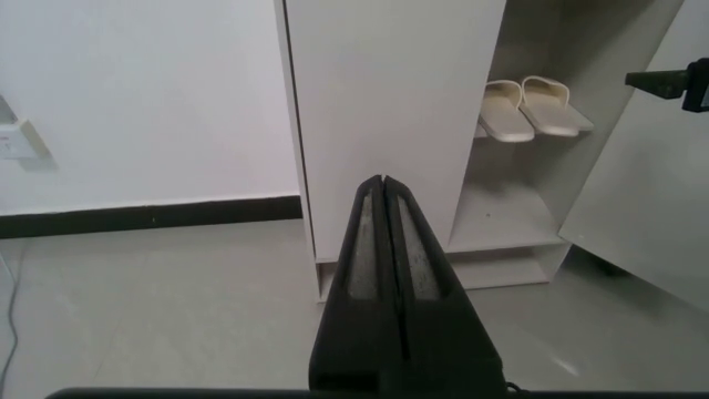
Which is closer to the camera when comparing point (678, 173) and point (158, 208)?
point (678, 173)

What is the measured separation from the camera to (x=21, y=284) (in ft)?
2.783

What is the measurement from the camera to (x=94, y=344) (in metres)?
0.754

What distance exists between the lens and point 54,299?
0.821m

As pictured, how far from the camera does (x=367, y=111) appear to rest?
51.1 centimetres

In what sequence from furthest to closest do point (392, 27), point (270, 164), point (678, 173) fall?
1. point (270, 164)
2. point (678, 173)
3. point (392, 27)

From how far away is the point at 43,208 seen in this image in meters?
0.894

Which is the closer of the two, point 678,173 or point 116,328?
point 678,173

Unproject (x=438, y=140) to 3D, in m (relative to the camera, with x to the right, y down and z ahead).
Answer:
(0.138, -0.100, 0.558)

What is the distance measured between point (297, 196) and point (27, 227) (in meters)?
0.695

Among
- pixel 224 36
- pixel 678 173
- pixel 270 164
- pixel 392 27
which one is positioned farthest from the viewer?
pixel 270 164

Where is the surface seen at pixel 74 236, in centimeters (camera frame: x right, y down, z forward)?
(-72.6, 8.6, 93.9)

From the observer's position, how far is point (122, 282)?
85.3cm

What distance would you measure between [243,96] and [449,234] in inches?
20.54

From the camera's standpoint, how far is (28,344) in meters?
0.754

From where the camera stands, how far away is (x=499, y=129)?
61.2cm

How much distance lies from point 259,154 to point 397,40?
504 mm

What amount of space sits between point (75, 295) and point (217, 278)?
1.064 feet

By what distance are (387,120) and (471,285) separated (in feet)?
1.628

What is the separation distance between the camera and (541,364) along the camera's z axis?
0.741m

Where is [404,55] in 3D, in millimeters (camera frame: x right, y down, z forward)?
(72, -194, 466)

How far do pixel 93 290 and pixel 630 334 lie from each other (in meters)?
1.240
